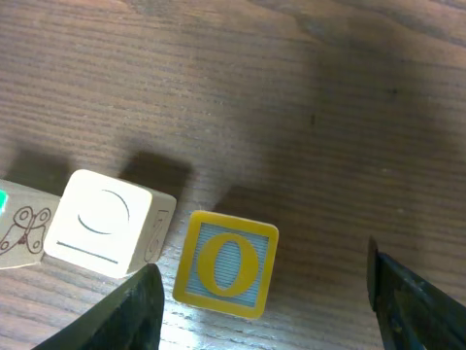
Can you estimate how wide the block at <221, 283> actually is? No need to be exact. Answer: 0.03 metres
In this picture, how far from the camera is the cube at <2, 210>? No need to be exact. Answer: 0.11 metres
